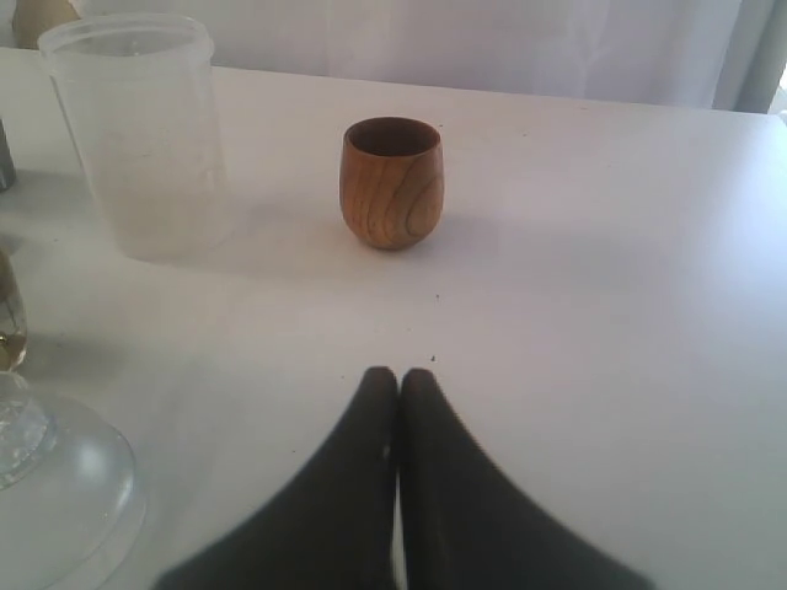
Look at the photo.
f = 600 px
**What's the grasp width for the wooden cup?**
7.3 cm.

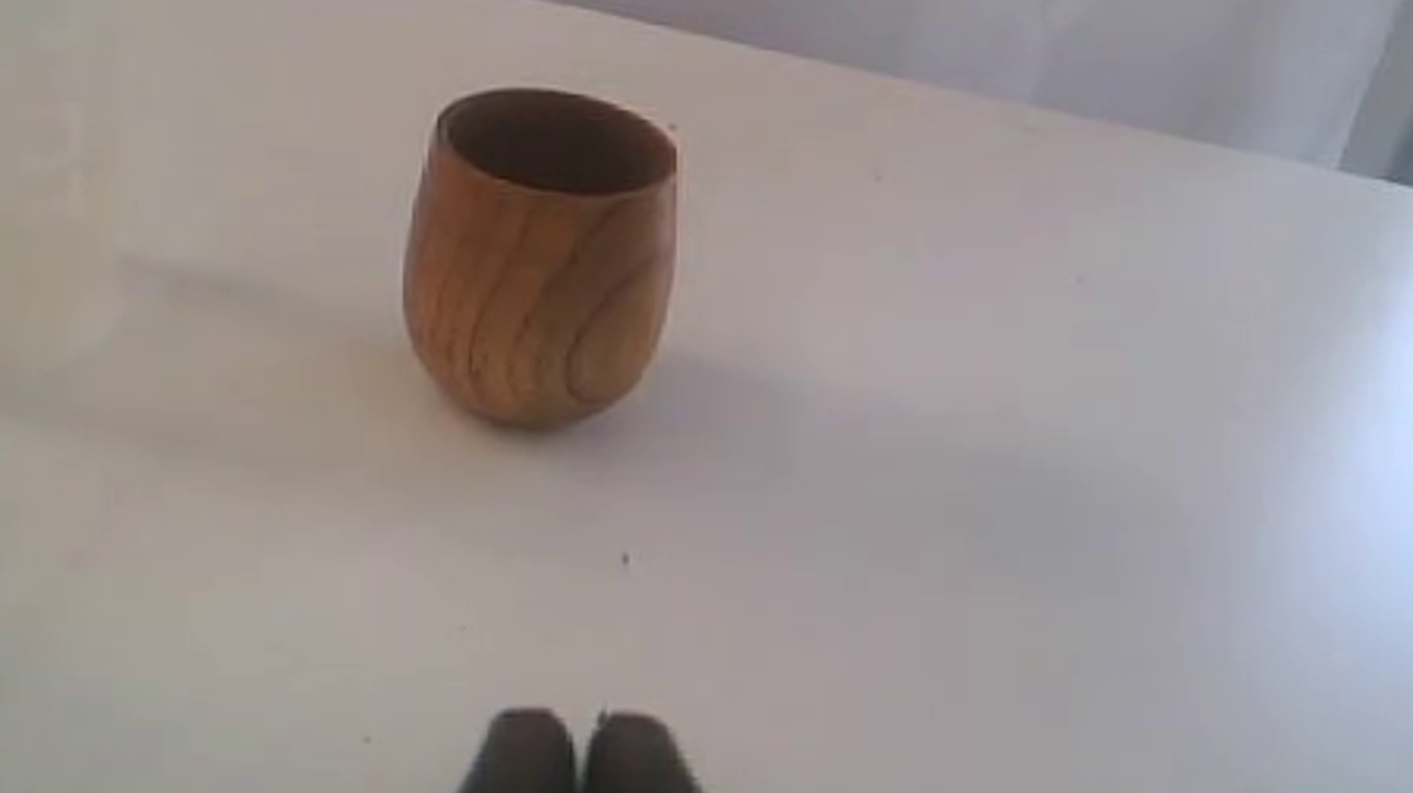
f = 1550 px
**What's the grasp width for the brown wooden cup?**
7.2 cm.

